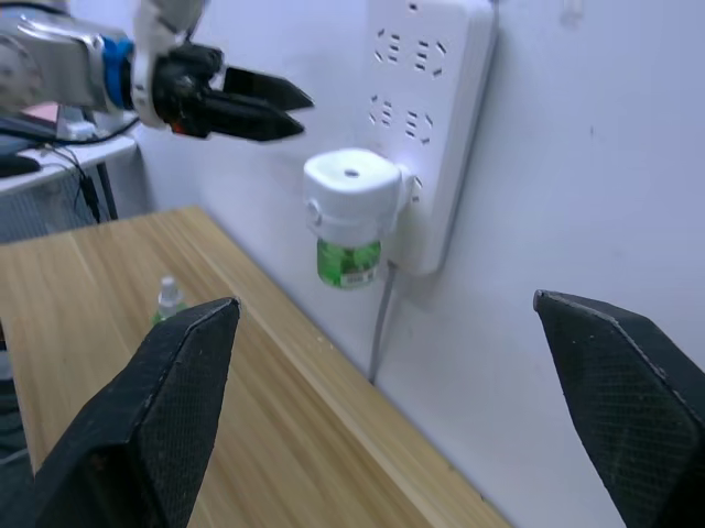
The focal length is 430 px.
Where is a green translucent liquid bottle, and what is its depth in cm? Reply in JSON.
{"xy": [346, 268], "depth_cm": 28.0}
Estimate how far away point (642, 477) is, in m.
0.067
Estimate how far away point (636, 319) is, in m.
0.076
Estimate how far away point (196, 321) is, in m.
0.081
